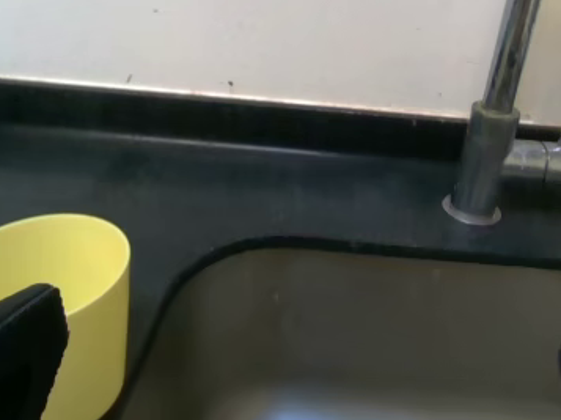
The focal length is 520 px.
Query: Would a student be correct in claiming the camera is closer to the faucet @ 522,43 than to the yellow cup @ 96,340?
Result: No
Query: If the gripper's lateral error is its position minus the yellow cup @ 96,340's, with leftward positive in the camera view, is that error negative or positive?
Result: Negative
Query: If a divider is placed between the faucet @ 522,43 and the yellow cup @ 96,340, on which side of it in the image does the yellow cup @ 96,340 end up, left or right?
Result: Left
